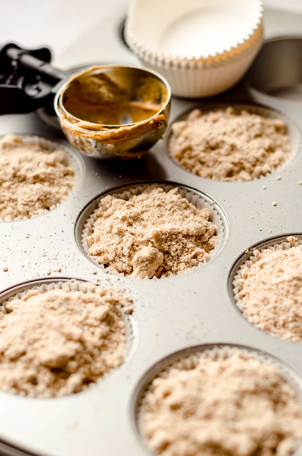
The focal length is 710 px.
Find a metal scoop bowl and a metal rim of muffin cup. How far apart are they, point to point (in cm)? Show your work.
Metal scoop bowl: pixel (113, 110), depth ≈ 36.7 cm
Metal rim of muffin cup: pixel (143, 184), depth ≈ 35.1 cm
Offset in the image plane ≈ 4.2 cm
Depth offset = 36.7 - 35.1 = 1.6 cm
Distance = √(offset in the image plane² + depth offset²) = √(4.2² + 1.6²) = 4.5 cm
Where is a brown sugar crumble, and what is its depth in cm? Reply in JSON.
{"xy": [151, 233], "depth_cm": 31.9}
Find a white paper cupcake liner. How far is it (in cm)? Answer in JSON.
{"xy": [165, 188], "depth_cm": 35.0}
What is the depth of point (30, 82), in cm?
38.1
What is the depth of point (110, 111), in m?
0.367
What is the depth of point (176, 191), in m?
0.342
